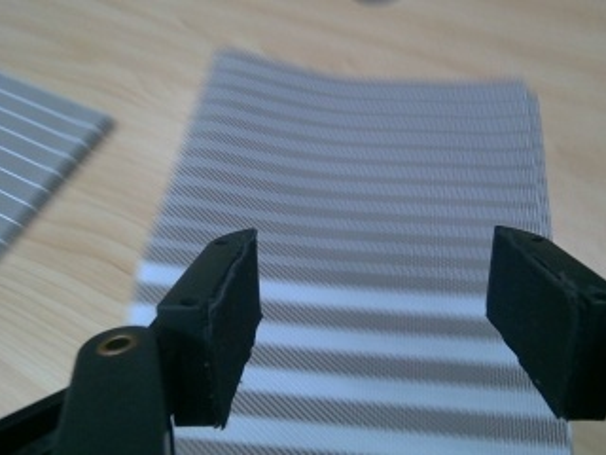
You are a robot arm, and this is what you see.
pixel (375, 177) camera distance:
9.9 inches.
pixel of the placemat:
(356, 247)
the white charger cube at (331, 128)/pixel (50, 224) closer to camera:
No white charger cube in this image.
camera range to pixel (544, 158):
9.5 inches.
